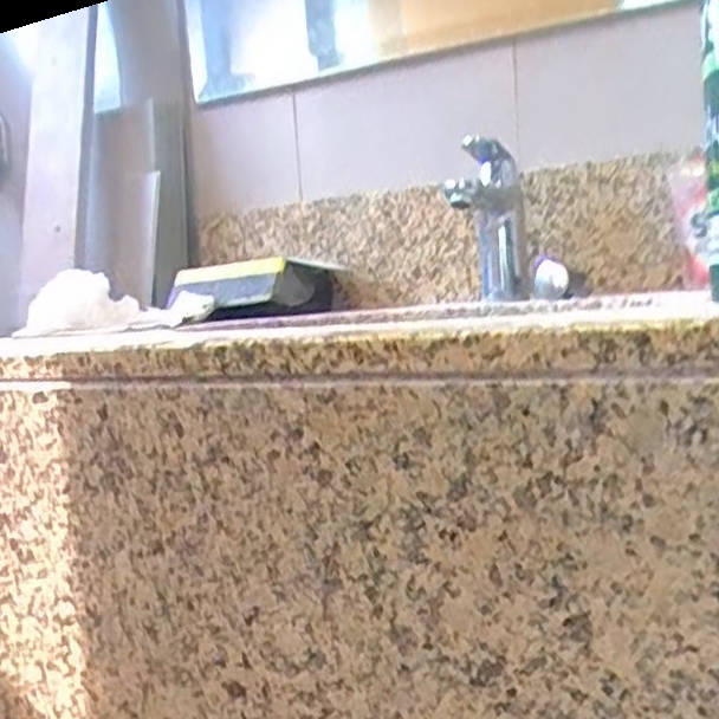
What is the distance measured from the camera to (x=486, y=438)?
12.90 inches

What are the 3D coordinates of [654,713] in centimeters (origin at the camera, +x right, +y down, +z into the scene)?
(11.8, 14.2, 30.7)

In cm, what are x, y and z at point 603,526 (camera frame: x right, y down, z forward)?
(9.9, 6.8, 30.9)

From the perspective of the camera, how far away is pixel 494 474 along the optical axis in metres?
0.33

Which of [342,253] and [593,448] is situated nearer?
[593,448]

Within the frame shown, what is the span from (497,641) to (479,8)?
83.1 cm

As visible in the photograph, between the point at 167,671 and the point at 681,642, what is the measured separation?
0.891 feet

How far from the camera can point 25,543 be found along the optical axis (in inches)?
18.50

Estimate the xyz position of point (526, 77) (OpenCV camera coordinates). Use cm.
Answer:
(19.1, -32.2, 87.4)

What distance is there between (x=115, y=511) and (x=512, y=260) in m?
0.54

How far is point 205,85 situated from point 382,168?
0.39 metres

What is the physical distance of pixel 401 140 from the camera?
4.379ft

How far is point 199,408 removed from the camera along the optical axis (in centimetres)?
39.8

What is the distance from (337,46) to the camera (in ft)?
9.11

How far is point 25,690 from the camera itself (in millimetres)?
480

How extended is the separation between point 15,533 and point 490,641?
0.30 meters

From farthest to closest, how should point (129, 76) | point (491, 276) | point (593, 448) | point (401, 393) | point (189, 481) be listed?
point (129, 76), point (491, 276), point (189, 481), point (401, 393), point (593, 448)

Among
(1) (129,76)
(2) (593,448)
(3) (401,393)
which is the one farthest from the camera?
(1) (129,76)

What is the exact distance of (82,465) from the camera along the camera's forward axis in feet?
1.44

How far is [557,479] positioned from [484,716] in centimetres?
11.5

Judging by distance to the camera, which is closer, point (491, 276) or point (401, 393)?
point (401, 393)

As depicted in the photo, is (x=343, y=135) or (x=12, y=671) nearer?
(x=12, y=671)

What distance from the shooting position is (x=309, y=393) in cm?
36.5
